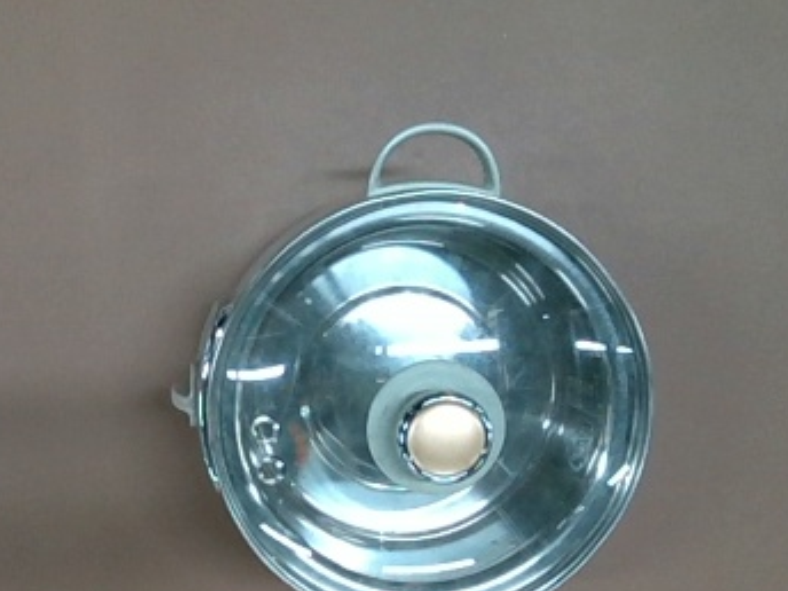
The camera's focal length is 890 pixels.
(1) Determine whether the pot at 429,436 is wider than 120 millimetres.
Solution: yes
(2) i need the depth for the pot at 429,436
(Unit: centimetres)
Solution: Looks like 45 centimetres.
